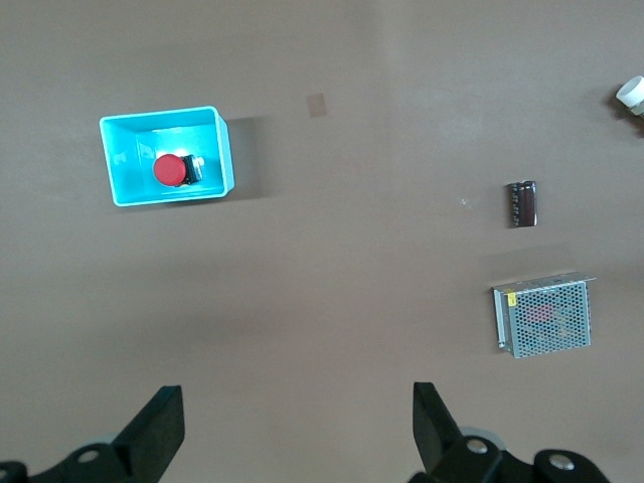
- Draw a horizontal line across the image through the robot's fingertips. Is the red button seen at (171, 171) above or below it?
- Above.
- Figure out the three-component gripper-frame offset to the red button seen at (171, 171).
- Left: 176 millimeters, up: 125 millimeters, forward: 317 millimeters.
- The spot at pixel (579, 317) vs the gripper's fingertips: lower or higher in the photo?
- Higher.
